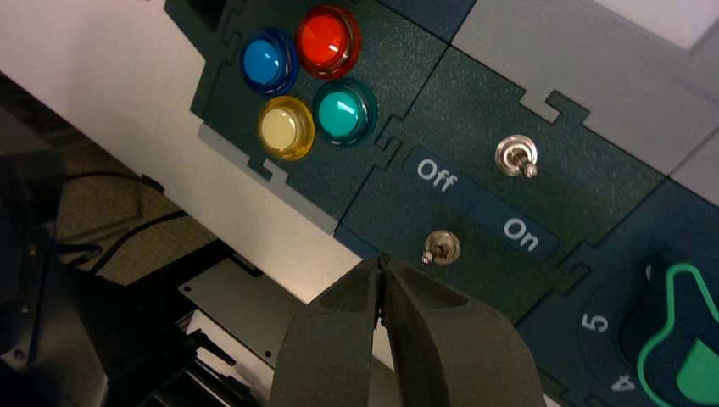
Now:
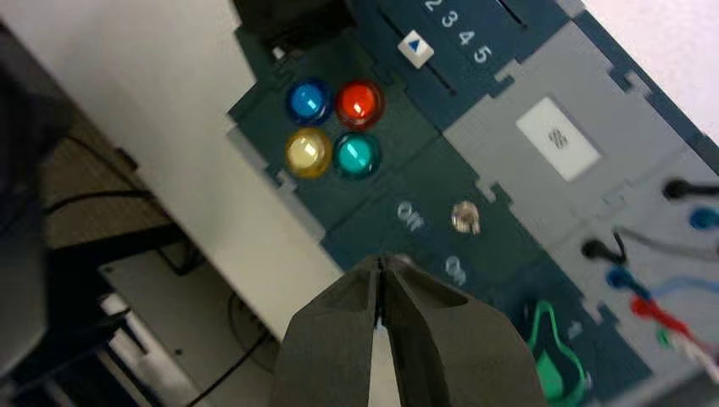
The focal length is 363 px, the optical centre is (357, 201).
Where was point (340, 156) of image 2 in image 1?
[323, 120]
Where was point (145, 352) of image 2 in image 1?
[233, 361]
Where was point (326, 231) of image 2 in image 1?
[337, 220]
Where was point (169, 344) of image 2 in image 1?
[258, 349]
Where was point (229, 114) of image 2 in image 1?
[192, 110]
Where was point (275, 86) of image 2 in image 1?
[228, 56]
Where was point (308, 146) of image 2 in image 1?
[283, 119]
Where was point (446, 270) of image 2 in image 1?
[507, 237]
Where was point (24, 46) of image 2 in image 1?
[40, 102]
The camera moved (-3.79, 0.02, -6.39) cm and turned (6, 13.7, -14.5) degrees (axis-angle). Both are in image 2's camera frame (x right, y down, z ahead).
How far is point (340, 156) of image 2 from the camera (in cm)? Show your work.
Same point in image 1: (323, 120)
Lens distortion: small
Without the rotation = (323, 120) rotated by (-6, -13.7, 14.5) degrees = (252, 139)
Shift in x = 252 - 340 = -88 px
Pixels from centre = 252 - 357 = -105 px
Depth = (focal length * move right - pixels from centre * move ahead) / shift = (363 * (-3.79) - (-105) * (-6.39)) / (-88) = (-1375.77 - 670.95) / (-88) = -2046.72 / (-88) = 23.3 cm
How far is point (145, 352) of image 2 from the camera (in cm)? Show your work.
Same point in image 1: (233, 361)
Lens distortion: small
Without the rotation = (233, 361) rotated by (-6, -13.7, 14.5) degrees = (64, 379)
Shift in x = 64 - 145 = -81 px
Pixels from centre = 64 - 357 = -293 px
Depth = (focal length * move right - pixels from centre * move ahead) / shift = (363 * (-3.79) - (-293) * (-6.39)) / (-81) = (-1375.77 - 1872.27) / (-81) = -3248.04 / (-81) = 40.1 cm
